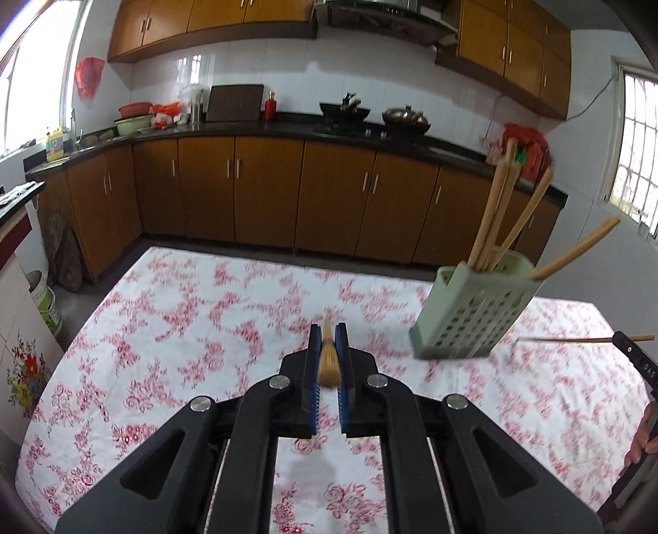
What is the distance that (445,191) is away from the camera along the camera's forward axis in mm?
1291

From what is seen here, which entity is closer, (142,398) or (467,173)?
(142,398)

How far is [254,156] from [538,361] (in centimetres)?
137.0

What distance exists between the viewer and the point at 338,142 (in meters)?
1.164

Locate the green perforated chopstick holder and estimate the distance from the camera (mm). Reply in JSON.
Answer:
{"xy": [474, 317], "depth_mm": 246}

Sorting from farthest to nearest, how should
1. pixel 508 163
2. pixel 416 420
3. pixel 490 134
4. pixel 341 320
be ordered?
pixel 490 134 > pixel 341 320 > pixel 508 163 > pixel 416 420

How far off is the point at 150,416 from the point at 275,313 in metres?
0.198

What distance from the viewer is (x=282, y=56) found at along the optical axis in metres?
1.291

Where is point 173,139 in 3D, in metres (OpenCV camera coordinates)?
(-0.869, -0.712, 1.107)

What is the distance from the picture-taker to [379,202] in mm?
1345

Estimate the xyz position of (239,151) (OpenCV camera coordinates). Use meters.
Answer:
(-0.464, -0.603, 1.175)

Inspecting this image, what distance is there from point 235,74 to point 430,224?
1.681 meters

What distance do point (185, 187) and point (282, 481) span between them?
1.516 metres

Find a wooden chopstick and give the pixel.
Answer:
(328, 361)

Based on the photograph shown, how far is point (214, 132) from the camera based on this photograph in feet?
3.662

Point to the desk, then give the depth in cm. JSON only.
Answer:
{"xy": [171, 329], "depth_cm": 25.9}

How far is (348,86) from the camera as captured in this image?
1.421 m

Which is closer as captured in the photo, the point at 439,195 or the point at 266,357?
the point at 266,357

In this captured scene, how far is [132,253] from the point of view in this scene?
1.296 metres

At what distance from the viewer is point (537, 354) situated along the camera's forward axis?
0.300 meters
